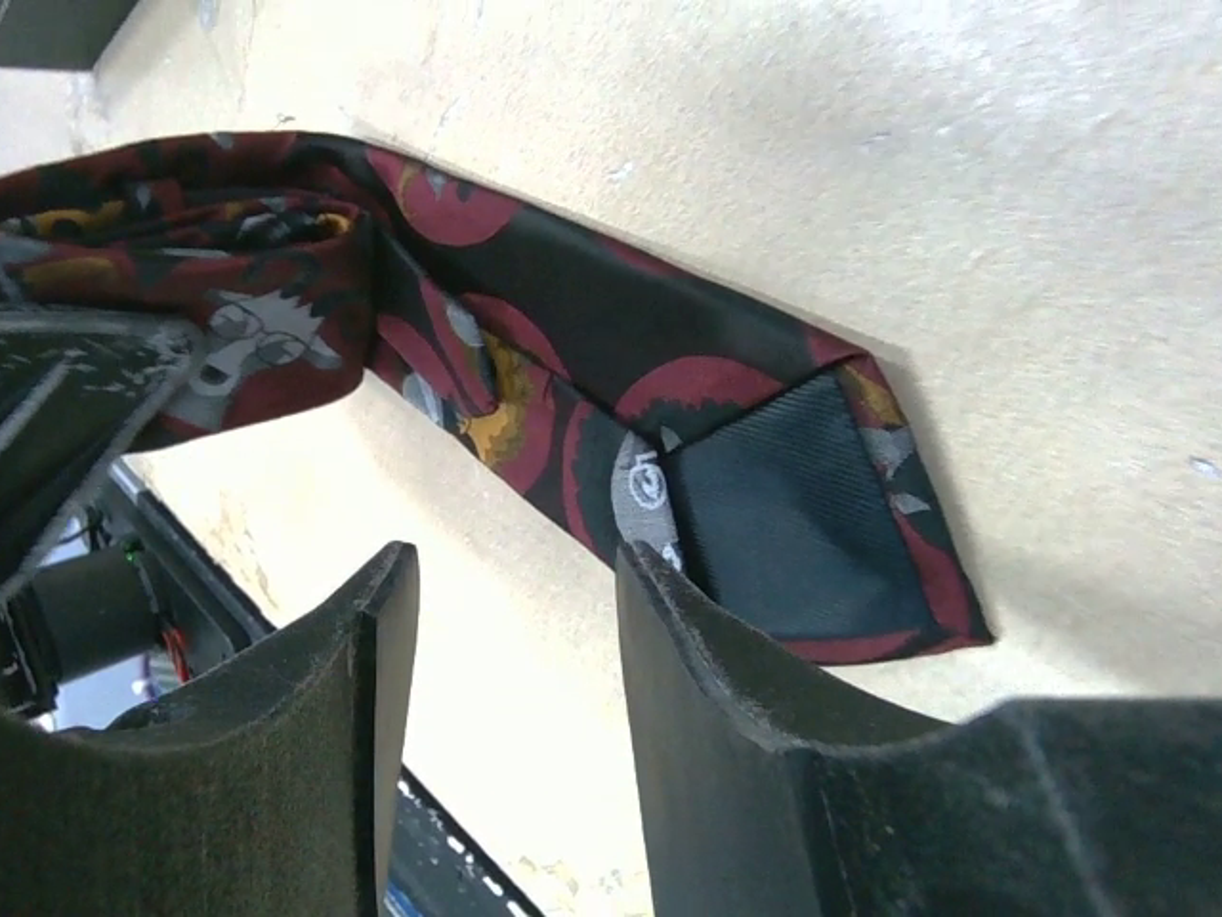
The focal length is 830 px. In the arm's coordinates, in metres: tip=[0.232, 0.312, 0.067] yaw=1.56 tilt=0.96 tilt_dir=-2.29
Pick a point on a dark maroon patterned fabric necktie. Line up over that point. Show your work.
Dark maroon patterned fabric necktie: at (692, 425)
Spot straight below the gripper: (689, 489)
Error right in the picture ≈ -0.001 m
Error up in the picture ≈ 0.014 m
Picture right, in the arm's axes = (cos(yaw), sin(yaw)) = (cos(1.56), sin(1.56)) = (0.011, 1.000)
Picture up, in the arm's axes = (-sin(yaw), cos(yaw)) = (-1.000, 0.011)
Move = error right × picture right + error up × picture up = -0.001 × (0.011, 1.000) + 0.014 × (-1.000, 0.011) = (-0.014, -0.001) m
New position = tip + move = (0.232, 0.312) + (-0.014, -0.001) = (0.218, 0.311) m
Distance to move = √((-0.014)² + (-0.001)²) = 0.014 m
Lined up to begin with (within 0.02 m)? 0.014 < 0.02, so yes
